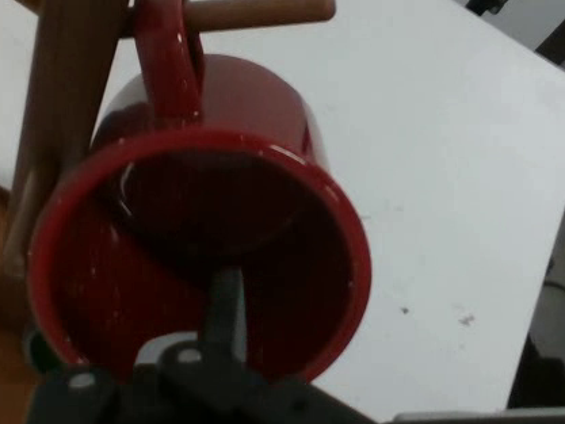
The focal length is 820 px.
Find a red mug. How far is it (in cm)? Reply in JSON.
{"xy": [201, 179], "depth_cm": 29.8}
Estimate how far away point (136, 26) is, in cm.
24.0
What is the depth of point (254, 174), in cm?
29.7
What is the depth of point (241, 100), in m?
0.246
